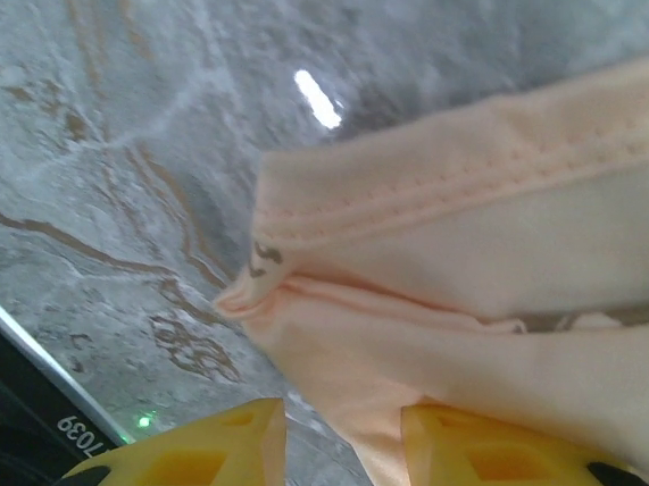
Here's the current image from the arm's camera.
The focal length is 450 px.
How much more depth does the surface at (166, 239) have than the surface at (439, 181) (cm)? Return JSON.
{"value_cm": 2.7}
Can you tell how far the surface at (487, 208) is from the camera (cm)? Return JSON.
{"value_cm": 6.4}
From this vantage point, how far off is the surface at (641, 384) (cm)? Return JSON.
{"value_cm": 6.6}
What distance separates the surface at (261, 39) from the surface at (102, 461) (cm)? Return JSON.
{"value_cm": 6.7}
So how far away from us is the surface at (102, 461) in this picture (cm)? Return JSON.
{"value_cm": 6.6}
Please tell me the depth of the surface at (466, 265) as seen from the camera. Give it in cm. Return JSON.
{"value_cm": 6.9}
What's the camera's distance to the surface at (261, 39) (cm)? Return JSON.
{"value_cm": 6.6}
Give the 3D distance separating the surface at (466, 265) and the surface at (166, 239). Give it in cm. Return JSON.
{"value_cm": 5.9}
